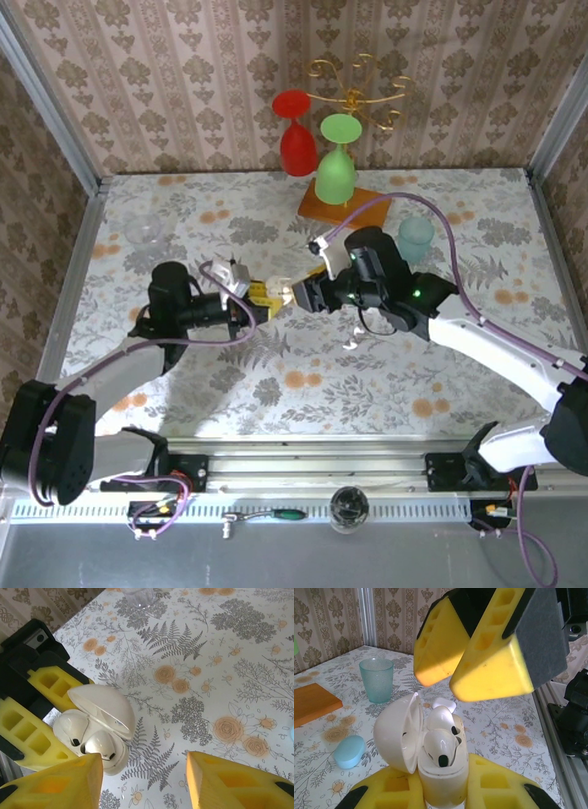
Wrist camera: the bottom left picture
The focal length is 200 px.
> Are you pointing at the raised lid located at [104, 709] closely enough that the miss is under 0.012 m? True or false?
false
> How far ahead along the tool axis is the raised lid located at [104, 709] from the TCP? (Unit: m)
~0.018 m
